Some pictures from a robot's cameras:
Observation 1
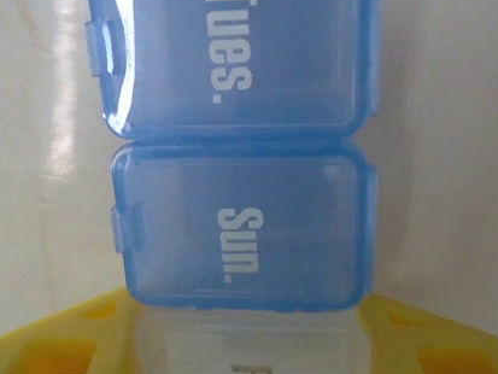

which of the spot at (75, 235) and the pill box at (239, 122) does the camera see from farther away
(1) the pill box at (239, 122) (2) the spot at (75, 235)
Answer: 2
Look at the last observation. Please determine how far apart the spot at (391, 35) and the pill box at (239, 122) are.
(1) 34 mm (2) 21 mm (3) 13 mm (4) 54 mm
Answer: 1
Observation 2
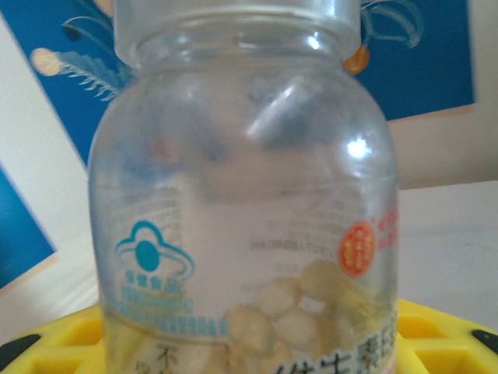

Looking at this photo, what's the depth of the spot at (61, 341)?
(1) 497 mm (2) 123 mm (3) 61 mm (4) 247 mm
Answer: 3
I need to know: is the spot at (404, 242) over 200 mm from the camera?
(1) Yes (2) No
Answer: 1
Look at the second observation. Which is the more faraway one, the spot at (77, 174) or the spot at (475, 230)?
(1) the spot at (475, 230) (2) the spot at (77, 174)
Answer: 2
